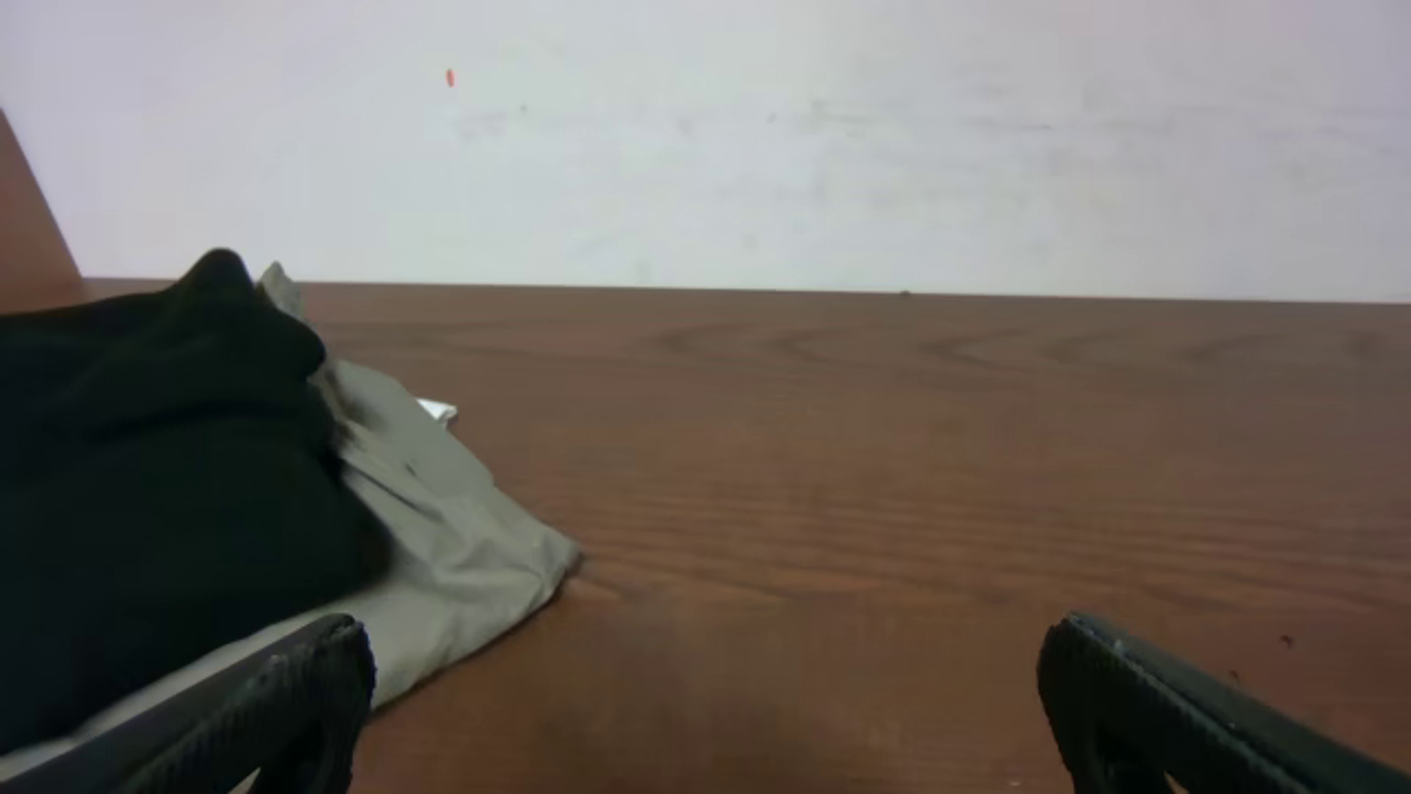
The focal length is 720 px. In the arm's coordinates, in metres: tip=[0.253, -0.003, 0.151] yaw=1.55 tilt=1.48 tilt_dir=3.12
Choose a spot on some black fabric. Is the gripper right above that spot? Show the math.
Black fabric: pixel (188, 530)
Where the gripper would land: below the image
Error right in the image: about -0.173 m
Error up in the image: about 0.118 m
Image right, in the arm's axes = (cos(yaw), sin(yaw)) = (cos(1.55), sin(1.55)) = (0.021, 1.000)
Image up, in the arm's axes = (-sin(yaw), cos(yaw)) = (-1.000, 0.021)
Move = error right * image right + error up * image up = -0.173 * (0.021, 1.000) + 0.118 * (-1.000, 0.021) = (-0.122, -0.171) m
Target = tip + move = (0.253, -0.003) + (-0.122, -0.171) = (0.131, -0.174) m
Distance to move = sqrt((-0.122)^2 + (-0.171)^2) = 0.210 m
Lined up (within 0.02 m)? 0.210 >= 0.02, so no
